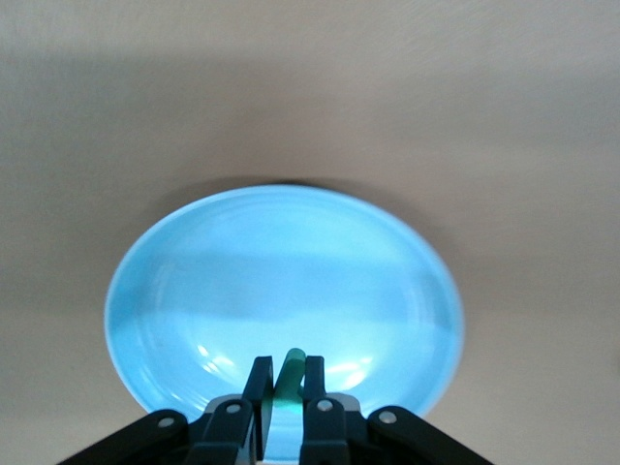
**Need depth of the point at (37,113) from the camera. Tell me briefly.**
Looks like 17.9 cm.

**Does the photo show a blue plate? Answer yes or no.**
yes

